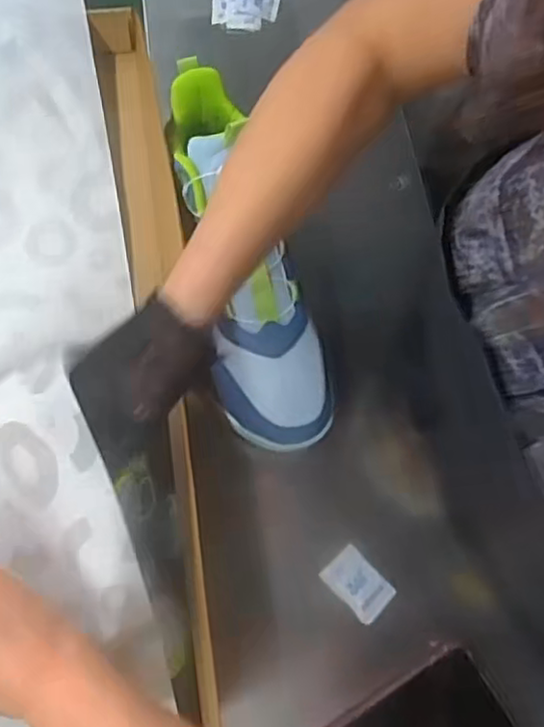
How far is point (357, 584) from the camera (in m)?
0.466
